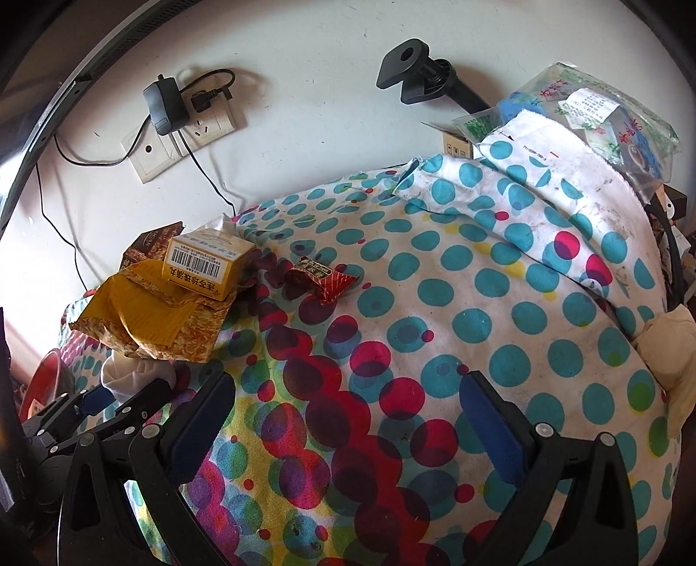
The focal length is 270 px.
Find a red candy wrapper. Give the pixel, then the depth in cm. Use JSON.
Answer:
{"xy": [324, 279], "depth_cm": 17.9}

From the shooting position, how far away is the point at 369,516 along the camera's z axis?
3.53 inches

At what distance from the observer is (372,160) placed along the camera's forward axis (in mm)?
333

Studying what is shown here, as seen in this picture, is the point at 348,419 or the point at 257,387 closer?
the point at 348,419

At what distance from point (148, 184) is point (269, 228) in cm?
23.1

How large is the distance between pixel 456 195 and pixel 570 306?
0.453 feet

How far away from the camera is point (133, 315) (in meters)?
0.13

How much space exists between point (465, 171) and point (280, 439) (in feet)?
0.81

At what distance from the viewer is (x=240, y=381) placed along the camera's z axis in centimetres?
16.2

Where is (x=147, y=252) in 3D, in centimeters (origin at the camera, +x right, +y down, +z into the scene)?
(-21.4, -4.6, 22.6)

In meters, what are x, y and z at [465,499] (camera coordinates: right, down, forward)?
(0.052, 0.090, 0.084)

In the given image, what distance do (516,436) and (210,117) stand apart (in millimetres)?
396

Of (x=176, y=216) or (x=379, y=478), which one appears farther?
(x=176, y=216)

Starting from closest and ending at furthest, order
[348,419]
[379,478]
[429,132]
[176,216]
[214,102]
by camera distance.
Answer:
[379,478] → [348,419] → [214,102] → [429,132] → [176,216]

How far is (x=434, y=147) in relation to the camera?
324mm

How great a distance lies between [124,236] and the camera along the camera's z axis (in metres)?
0.34

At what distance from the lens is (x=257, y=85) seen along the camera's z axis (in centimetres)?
24.0

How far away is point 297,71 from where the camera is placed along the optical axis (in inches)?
9.25
